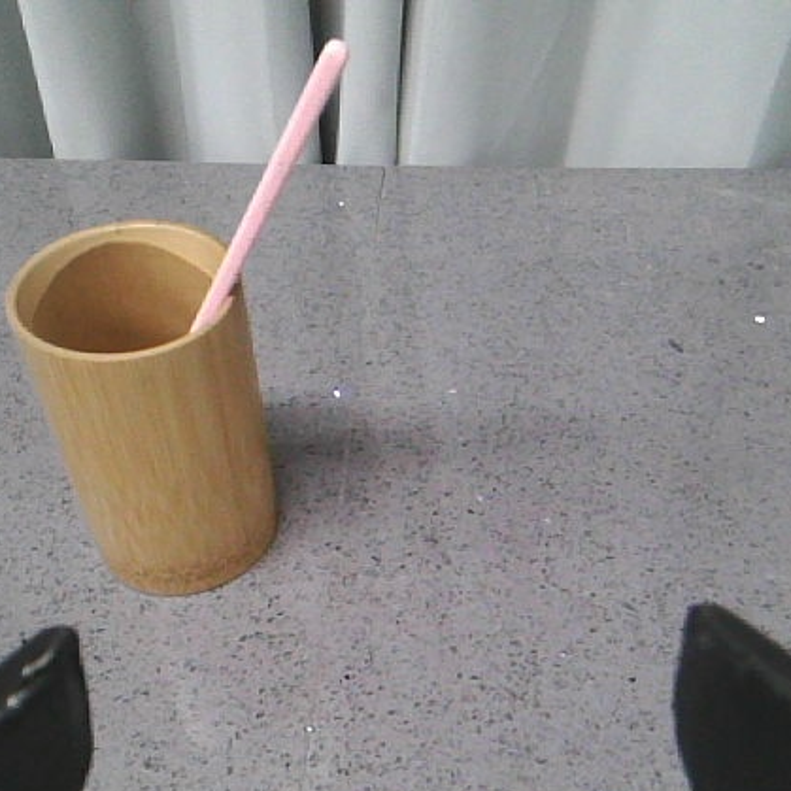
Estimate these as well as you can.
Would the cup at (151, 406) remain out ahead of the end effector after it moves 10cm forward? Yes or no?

Yes.

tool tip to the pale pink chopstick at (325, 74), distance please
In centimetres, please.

19.0cm.

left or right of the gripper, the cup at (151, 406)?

Left.

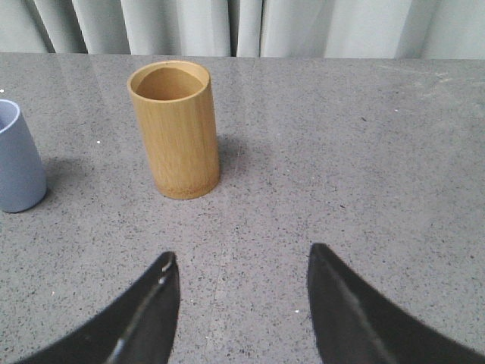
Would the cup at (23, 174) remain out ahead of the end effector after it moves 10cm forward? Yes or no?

Yes.

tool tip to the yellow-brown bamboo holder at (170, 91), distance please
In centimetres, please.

32.0cm.

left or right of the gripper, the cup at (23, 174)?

Left.

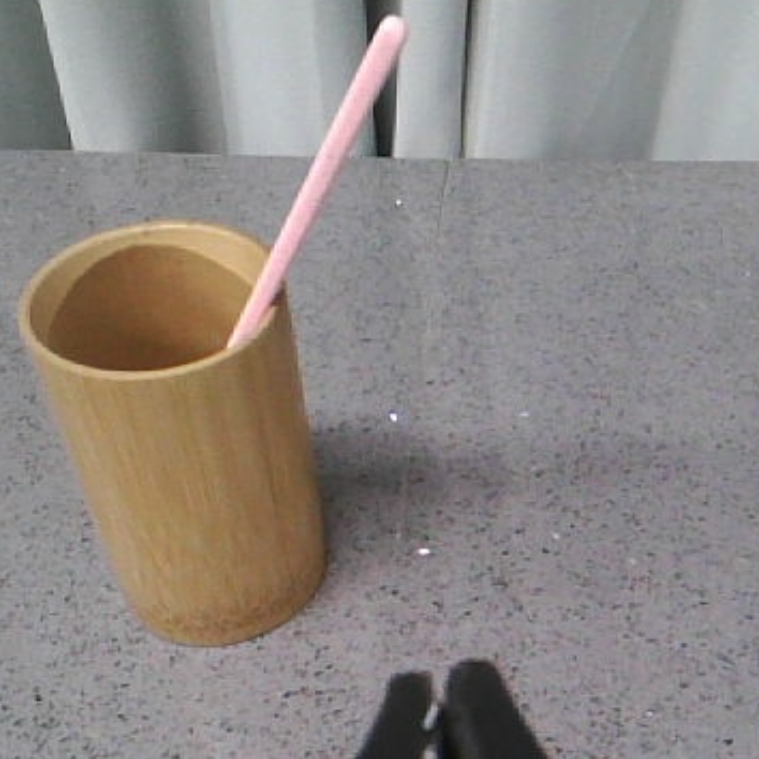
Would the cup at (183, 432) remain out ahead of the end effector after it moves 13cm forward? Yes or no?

Yes.

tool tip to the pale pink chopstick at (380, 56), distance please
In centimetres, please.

19.0cm.

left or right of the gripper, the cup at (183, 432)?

Left.

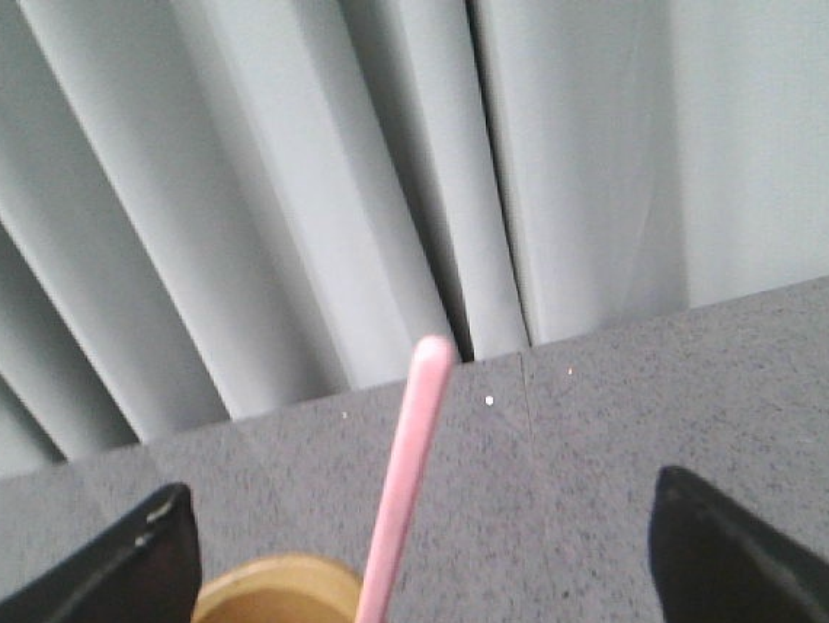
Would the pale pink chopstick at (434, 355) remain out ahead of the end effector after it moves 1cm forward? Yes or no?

Yes.

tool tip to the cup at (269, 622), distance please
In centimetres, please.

13.2cm.

